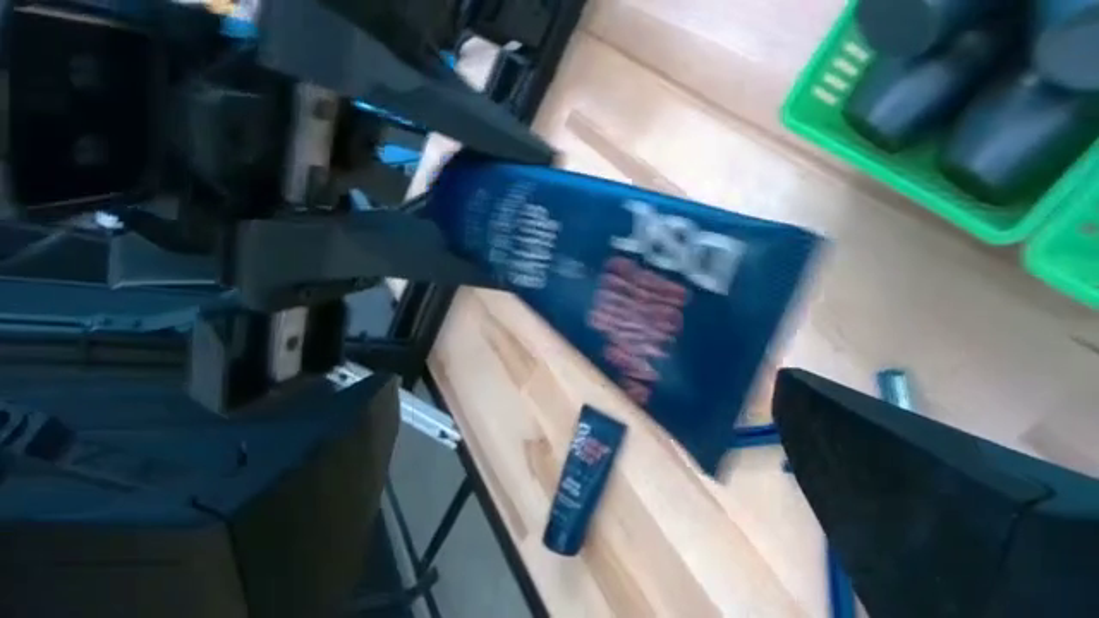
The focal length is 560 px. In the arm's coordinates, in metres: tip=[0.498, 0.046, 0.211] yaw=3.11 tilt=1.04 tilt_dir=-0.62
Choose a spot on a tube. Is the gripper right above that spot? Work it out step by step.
Tube: pixel (627, 309)
Where the gripper would land: (990, 393)
Gap right in the picture ≈ 0.010 m, after correcting for the viewing angle (in raw pixels, the point is left of the landing spot)
Gap up in the picture ≈ 0.017 m
Picture right, in the arm's axes = (cos(yaw), sin(yaw)) = (cos(3.11), sin(3.11)) = (-1.000, 0.032)
Picture up, in the arm's axes = (-sin(yaw), cos(yaw)) = (-0.032, -1.000)
Move = gap right · picture right + gap up · picture up = 0.010 · (-1.000, 0.032) + 0.017 · (-0.032, -1.000) = (-0.011, -0.017) m
Target = tip + move = (0.498, 0.046) + (-0.011, -0.017) = (0.487, 0.029) m
Length of the move = √((-0.011)² + (-0.017)²) = 0.02025 m
Lined up (within 0.02 m)? 0.02025 ≥ 0.02, so no
